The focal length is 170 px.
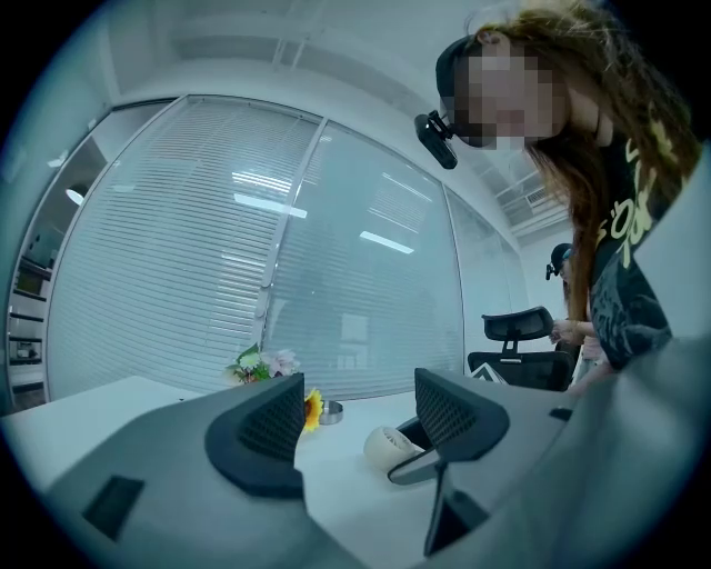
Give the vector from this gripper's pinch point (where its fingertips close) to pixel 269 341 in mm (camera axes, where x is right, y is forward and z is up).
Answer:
(-288, 375, -127)

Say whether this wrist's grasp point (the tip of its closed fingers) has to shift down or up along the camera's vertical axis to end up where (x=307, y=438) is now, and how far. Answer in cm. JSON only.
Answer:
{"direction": "down", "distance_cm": 28.3}

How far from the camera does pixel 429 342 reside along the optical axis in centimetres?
76.9

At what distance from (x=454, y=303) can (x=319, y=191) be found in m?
0.956

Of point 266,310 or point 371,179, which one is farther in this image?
point 371,179

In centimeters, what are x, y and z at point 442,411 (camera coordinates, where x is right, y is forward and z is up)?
(3.9, 6.1, -5.8)

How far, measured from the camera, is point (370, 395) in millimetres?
583

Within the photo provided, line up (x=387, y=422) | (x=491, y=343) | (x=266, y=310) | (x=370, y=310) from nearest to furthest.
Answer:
(x=387, y=422) → (x=266, y=310) → (x=370, y=310) → (x=491, y=343)

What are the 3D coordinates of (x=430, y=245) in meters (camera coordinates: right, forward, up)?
(0.438, 0.939, 0.241)

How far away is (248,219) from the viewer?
0.528m

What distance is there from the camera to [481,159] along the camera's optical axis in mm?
1682

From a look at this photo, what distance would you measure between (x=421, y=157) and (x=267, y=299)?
1.617 metres

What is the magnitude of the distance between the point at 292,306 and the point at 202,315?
29.1cm

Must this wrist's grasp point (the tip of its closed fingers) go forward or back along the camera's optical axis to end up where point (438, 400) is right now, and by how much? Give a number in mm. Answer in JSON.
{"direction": "back", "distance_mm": 43}

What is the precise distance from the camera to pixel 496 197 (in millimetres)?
2088

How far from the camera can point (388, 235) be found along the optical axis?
2.647 ft

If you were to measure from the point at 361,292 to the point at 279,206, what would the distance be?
18.88 inches

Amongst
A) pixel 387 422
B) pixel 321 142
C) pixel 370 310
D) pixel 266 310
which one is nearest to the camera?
pixel 387 422

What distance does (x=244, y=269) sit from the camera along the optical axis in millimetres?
491

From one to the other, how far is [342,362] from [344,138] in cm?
125.8

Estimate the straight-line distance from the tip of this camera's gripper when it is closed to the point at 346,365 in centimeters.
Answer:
52.8

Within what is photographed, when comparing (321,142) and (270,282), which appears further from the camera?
(321,142)

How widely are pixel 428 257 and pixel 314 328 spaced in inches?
28.25

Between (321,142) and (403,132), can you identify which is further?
(403,132)

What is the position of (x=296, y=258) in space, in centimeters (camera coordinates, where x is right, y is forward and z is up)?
(-22.1, 58.4, 9.8)

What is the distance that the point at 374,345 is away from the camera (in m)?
0.644

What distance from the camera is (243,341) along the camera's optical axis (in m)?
0.441
